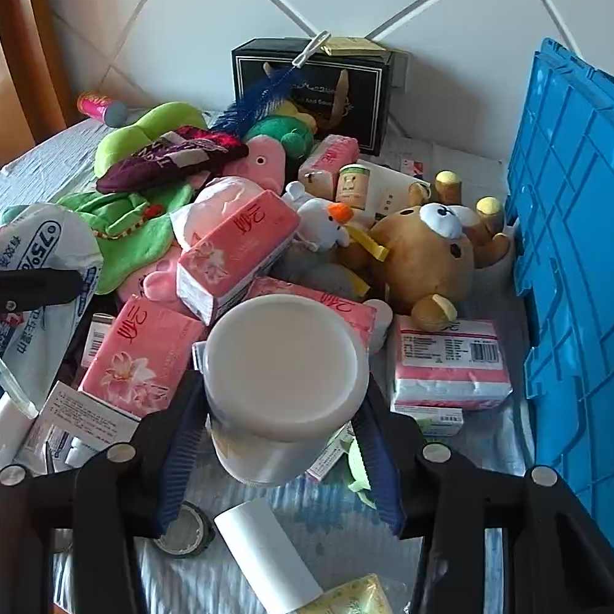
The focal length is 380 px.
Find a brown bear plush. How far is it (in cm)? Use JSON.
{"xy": [430, 249], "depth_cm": 34.5}
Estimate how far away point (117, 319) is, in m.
0.362
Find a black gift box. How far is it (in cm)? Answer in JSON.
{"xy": [315, 90], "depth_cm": 59.5}
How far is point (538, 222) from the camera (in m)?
0.310
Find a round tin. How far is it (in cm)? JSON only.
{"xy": [182, 530], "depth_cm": 27.3}
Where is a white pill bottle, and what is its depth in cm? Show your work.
Location: (285, 378)
Opposite edges: (210, 331), (332, 435)
Span in pixels = sqrt((332 - 210)**2 + (435 - 331)**2) = 160 px
Physical span ~ 4.2 cm
Depth = focal length * physical span / span in pixels = 380 * 4.2 / 160 = 10.0 cm
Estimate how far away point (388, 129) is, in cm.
72.4
